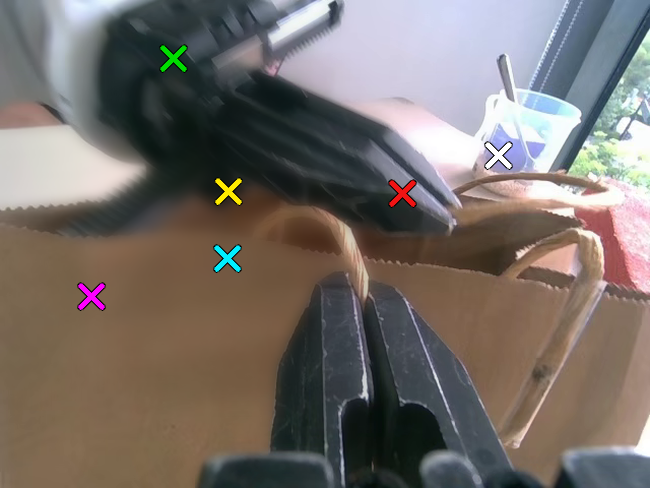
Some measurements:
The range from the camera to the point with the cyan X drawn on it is 4in.
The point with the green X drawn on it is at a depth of 4in.
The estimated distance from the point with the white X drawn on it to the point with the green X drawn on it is 18in.
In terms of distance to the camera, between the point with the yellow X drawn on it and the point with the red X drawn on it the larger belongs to the point with the yellow X drawn on it.
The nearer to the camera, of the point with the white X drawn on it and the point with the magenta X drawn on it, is the point with the magenta X drawn on it.
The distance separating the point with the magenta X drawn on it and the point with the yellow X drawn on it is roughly 2in.
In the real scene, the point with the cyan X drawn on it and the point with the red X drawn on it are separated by 2in, point to point.
